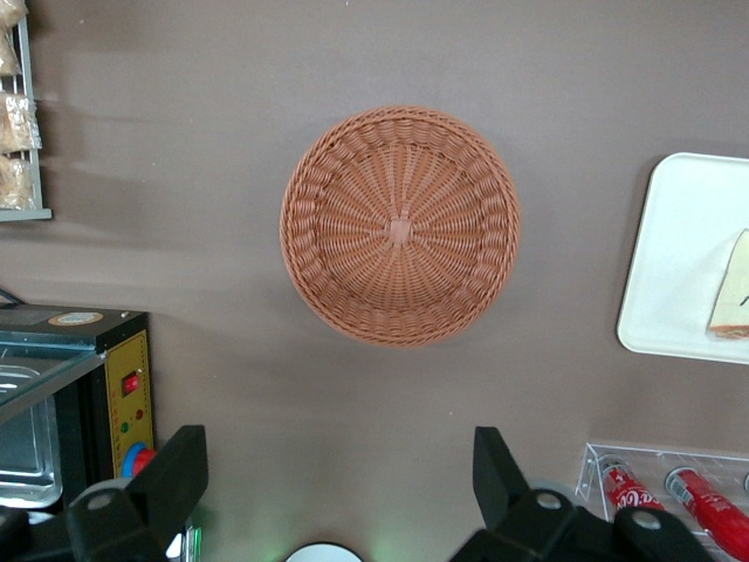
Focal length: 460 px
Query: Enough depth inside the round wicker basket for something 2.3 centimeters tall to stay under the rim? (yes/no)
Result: yes
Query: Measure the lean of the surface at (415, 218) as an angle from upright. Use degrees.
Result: roughly 89 deg
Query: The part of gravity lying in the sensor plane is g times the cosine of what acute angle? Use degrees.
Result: roughly 78 deg
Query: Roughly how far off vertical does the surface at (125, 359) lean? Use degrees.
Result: roughly 0 deg
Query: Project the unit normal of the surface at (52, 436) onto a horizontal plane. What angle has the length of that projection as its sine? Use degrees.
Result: roughly 32 deg
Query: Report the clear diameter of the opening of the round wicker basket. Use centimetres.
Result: roughly 27.5 centimeters
